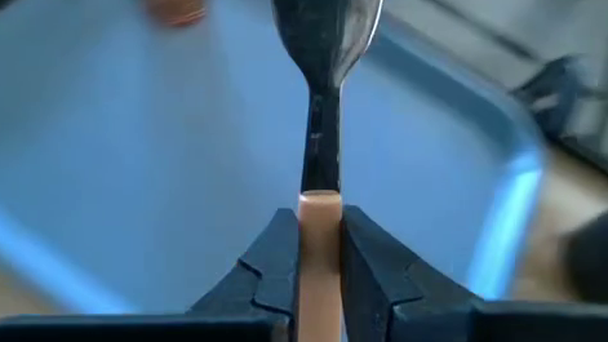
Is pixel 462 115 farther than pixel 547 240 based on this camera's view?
Yes

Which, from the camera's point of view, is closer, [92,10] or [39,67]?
[39,67]

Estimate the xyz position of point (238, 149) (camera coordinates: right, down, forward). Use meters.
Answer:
(-0.055, -0.018, 0.341)

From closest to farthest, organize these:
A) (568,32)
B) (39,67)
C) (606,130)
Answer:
(39,67)
(606,130)
(568,32)

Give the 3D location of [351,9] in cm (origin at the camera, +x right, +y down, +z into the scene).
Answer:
(1.1, -3.8, 9.8)

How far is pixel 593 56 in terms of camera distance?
1.916 meters

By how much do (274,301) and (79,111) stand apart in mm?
317

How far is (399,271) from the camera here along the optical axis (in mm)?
73

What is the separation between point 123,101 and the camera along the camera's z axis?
0.332 metres

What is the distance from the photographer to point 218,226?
311 millimetres

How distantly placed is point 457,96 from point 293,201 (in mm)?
202

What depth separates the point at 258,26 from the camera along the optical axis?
40.0cm

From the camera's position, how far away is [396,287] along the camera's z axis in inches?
2.68

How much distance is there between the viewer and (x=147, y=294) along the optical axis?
280mm

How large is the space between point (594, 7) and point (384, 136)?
228.5 cm

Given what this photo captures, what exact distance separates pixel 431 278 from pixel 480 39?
1924 mm

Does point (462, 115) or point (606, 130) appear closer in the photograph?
point (462, 115)

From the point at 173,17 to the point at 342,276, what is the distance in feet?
1.137

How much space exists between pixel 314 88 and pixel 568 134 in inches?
15.79

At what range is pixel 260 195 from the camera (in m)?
0.330

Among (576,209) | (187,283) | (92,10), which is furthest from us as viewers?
(576,209)

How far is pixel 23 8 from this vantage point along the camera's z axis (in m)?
0.324

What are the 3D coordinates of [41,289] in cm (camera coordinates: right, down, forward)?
(-16.2, 7.3, 24.9)
